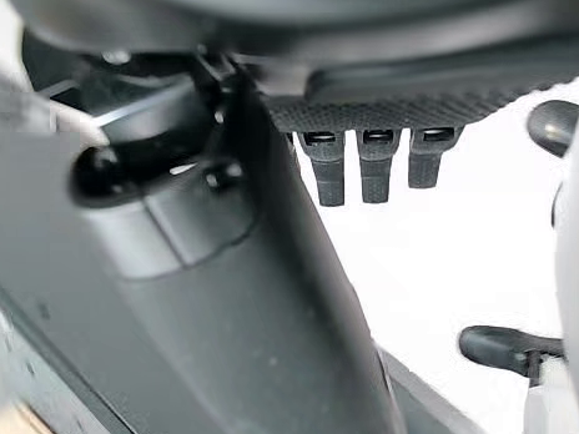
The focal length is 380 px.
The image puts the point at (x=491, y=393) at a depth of 570 mm.
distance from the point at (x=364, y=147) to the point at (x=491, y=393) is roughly 619 mm
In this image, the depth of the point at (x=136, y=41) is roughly 50 mm.
